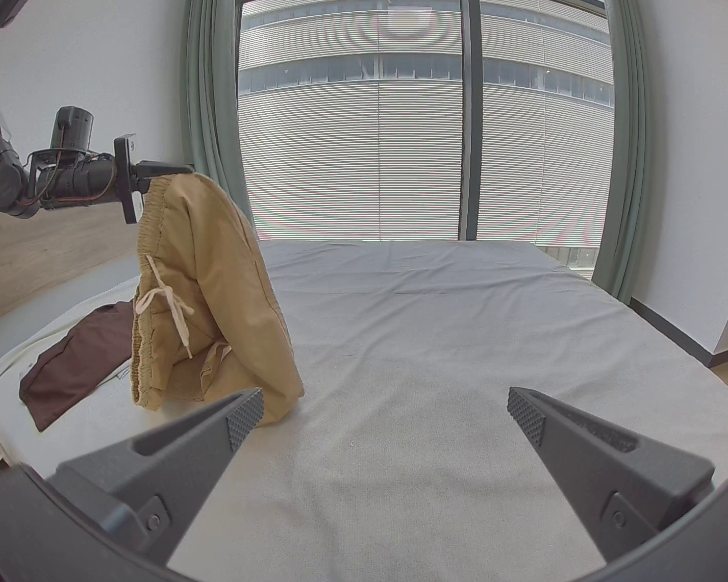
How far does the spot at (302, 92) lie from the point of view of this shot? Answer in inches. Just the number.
49.0

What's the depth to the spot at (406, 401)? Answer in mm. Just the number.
432

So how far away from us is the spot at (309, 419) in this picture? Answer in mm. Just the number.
410

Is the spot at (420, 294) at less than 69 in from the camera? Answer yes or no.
yes

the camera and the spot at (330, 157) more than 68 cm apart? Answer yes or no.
yes

